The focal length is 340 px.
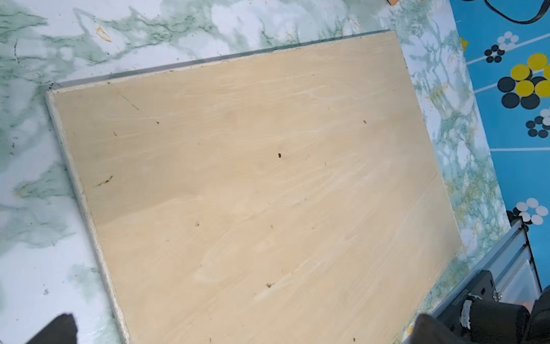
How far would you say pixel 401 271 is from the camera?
0.421 m

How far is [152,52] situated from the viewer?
0.244m

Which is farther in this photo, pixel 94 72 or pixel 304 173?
pixel 304 173

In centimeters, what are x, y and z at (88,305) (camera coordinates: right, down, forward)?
(-11.1, 7.3, 20.0)

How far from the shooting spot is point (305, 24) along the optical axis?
37.5cm

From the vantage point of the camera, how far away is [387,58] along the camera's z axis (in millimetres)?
470

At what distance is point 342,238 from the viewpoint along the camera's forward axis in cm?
35.9

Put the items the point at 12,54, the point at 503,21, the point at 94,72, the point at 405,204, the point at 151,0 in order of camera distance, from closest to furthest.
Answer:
1. the point at 12,54
2. the point at 94,72
3. the point at 151,0
4. the point at 405,204
5. the point at 503,21

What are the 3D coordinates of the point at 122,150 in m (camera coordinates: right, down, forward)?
(-0.101, -0.014, 0.217)

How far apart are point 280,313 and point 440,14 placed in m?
0.600

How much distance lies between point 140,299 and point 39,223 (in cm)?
7.5

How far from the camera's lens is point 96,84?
20.7 cm

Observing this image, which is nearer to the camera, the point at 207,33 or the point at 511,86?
the point at 207,33

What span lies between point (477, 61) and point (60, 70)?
760mm

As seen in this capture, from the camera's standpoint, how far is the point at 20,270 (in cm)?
17.7

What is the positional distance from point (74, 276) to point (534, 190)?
2.595 feet

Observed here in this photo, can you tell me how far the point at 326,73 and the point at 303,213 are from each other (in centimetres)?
14.7

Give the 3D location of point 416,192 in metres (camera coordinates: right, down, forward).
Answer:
(0.178, 0.021, 0.471)

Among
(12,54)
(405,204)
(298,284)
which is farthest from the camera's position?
(405,204)

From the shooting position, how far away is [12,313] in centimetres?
17.3

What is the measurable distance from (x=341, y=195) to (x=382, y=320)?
0.420 ft

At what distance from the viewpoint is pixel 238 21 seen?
0.308 meters
